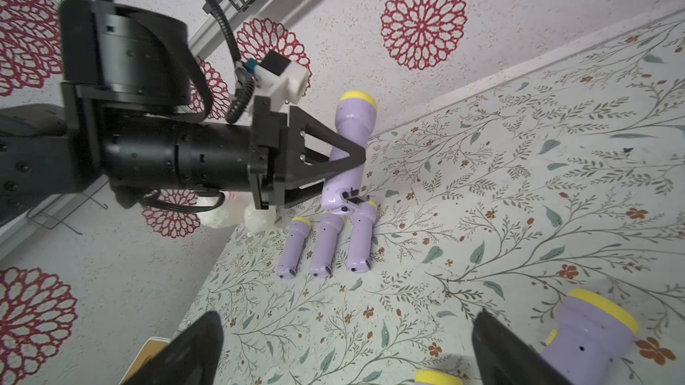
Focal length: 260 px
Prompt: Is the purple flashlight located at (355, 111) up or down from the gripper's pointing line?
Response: up

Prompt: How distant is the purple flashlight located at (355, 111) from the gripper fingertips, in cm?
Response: 19.8

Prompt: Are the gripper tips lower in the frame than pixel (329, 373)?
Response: no

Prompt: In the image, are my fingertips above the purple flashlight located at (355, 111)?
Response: no

